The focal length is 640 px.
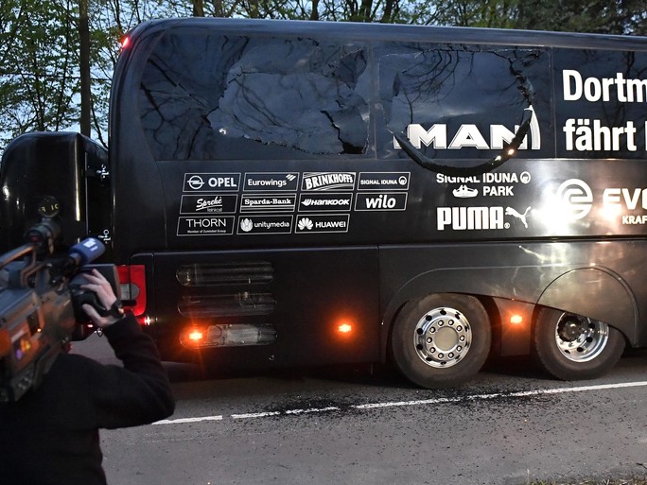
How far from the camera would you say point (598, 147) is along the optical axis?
612cm

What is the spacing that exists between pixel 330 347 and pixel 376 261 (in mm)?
868

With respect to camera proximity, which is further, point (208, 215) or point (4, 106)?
point (4, 106)

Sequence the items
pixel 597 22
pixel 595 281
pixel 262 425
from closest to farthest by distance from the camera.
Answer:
pixel 262 425 → pixel 595 281 → pixel 597 22

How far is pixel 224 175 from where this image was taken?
5288 mm

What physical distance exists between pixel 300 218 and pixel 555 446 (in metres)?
2.65

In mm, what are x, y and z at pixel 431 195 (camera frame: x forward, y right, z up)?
(5734, 965, 423)

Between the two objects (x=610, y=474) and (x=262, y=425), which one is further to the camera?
(x=262, y=425)

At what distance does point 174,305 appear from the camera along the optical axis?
17.3ft

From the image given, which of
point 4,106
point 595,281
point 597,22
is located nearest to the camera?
point 595,281

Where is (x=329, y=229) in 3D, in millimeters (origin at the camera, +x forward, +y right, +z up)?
(5553, 52, 115)

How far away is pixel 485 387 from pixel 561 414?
0.89m

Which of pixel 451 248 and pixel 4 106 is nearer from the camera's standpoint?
pixel 451 248

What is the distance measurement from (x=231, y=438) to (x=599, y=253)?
12.5 ft

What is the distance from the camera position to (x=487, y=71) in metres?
5.92

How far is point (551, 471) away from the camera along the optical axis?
4.27m

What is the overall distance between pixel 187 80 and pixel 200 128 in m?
0.41

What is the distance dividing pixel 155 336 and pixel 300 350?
1.25 meters

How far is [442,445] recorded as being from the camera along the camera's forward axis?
4.76 m

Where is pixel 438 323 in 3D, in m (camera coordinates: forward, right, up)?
(5.95, 1.06, -0.75)

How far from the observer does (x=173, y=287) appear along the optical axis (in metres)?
5.27

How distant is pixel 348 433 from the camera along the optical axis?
500 centimetres

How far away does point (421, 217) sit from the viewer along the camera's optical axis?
5731mm
